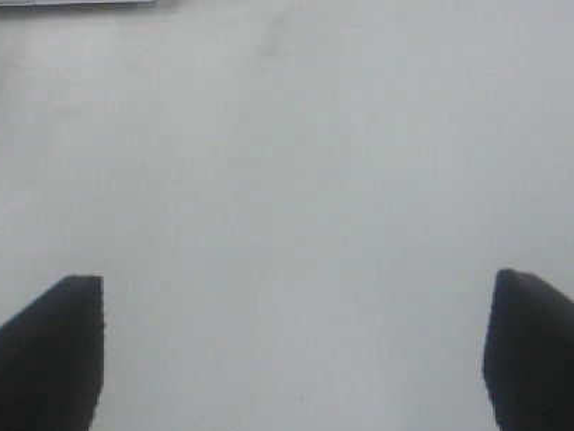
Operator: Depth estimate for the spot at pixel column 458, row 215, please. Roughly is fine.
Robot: 398 mm
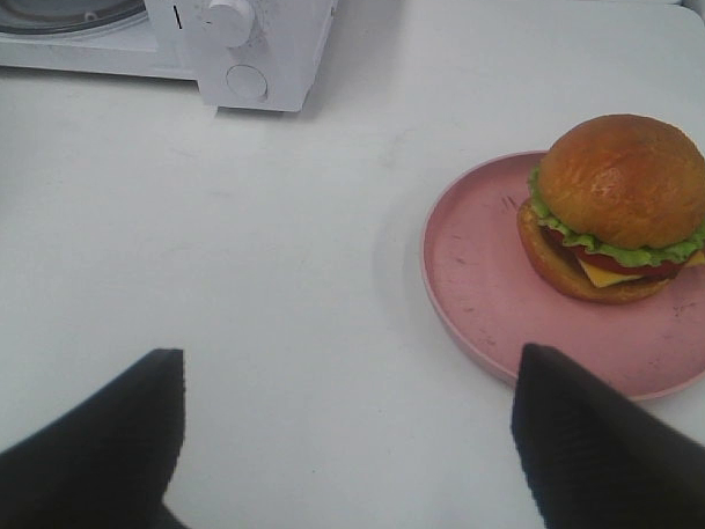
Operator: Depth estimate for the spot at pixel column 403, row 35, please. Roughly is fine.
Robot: 604 mm
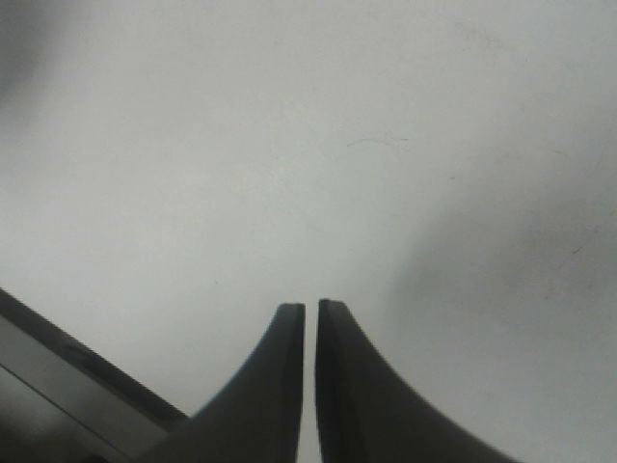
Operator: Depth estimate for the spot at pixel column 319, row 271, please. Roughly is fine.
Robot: 226 mm
